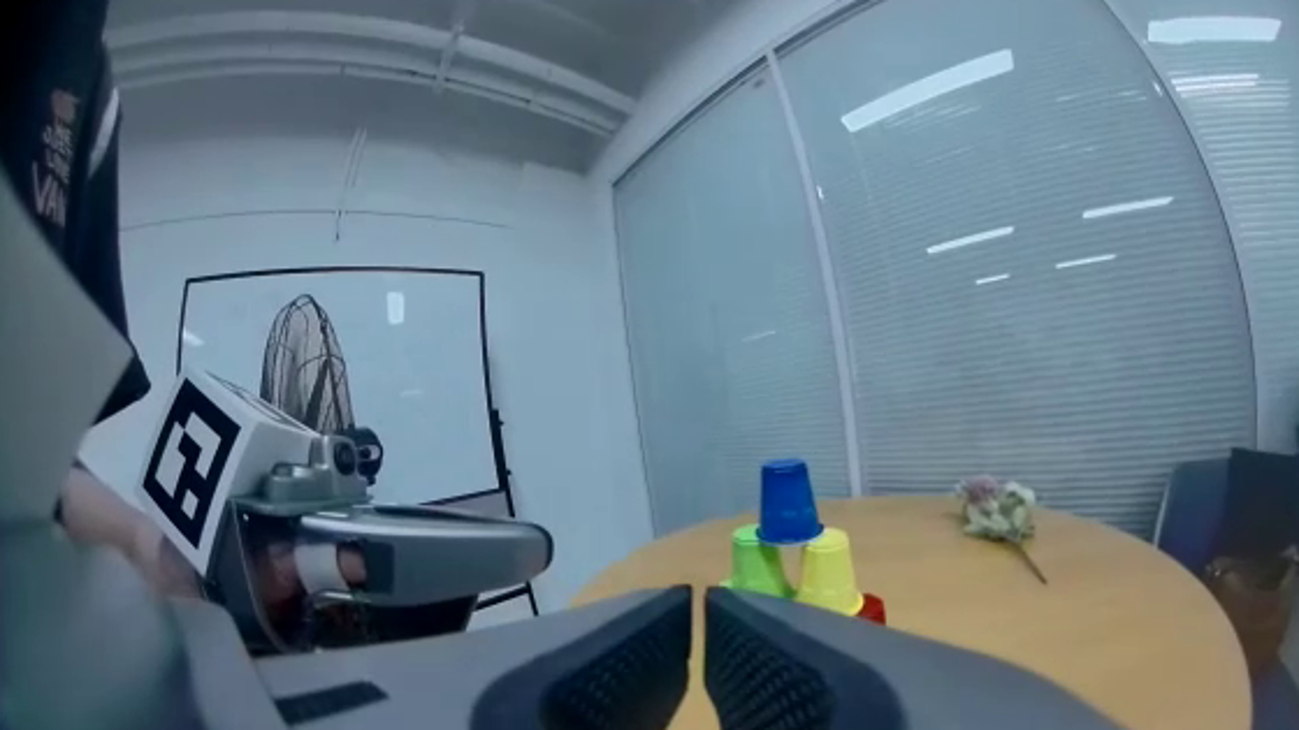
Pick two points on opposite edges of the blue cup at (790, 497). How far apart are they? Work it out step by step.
True size ≈ 8.7 cm
Edges: (790, 460), (790, 545)
Size in the image = 545 - 460 = 85 px
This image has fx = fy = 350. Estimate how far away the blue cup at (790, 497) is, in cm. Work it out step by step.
Depth = focal length * true size / size in the image = 350 * 8.7 / 85 = 35.8 cm
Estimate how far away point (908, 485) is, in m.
0.902
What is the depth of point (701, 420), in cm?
144.8
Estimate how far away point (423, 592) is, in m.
0.098
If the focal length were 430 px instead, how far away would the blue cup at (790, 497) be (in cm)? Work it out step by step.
Depth = focal length * true size / size in the image = 430 * 8.7 / 85 = 44.0 cm
